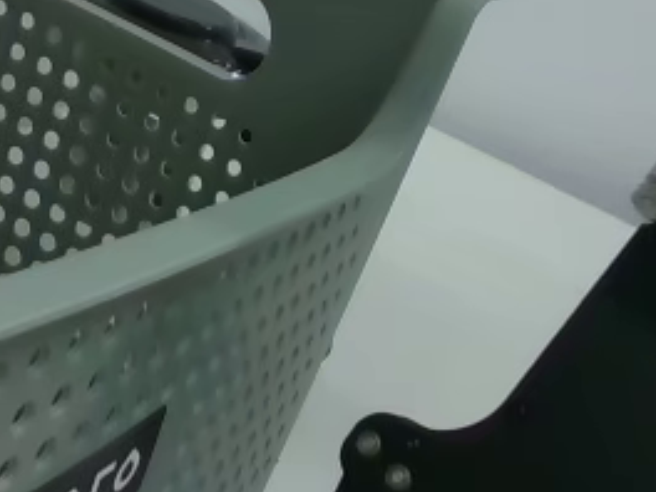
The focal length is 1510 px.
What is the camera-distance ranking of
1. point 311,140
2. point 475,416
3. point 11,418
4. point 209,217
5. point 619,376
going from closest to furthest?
point 11,418
point 209,217
point 619,376
point 311,140
point 475,416

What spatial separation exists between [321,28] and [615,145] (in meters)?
0.572

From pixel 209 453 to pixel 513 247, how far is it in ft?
1.614

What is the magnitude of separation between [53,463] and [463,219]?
57.8 centimetres

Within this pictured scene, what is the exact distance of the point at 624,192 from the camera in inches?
37.72

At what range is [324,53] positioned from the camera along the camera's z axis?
0.411m

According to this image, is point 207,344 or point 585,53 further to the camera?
point 585,53

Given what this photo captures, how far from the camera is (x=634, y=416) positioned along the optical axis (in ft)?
0.986

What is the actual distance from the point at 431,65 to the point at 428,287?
379mm

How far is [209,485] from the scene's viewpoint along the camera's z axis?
1.104 feet

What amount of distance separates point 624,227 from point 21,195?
1.703 ft

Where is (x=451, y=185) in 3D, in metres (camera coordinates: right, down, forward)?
(0.069, -0.034, 0.856)

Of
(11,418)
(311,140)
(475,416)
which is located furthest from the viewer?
(475,416)

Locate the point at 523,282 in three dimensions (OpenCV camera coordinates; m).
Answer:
(0.095, 0.018, 0.752)

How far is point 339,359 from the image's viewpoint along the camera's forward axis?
1.942 feet

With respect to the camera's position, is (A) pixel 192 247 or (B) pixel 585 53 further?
(B) pixel 585 53

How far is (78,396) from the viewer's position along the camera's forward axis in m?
0.235

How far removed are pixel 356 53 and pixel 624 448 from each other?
148 mm

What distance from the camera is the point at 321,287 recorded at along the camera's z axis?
1.122 feet

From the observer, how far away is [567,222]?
86.7cm

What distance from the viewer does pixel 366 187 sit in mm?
305

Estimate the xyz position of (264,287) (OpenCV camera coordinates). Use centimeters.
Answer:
(-1.2, 0.8, 29.6)
